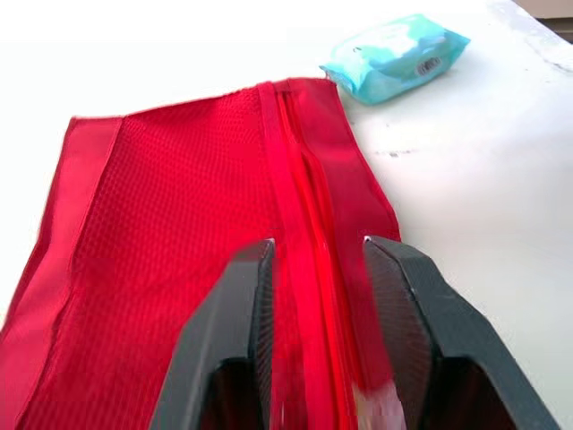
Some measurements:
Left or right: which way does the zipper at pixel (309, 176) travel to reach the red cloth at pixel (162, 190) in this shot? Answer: left
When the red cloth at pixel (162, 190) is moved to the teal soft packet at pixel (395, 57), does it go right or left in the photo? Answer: right
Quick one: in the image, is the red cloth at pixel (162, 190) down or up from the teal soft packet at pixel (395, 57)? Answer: down
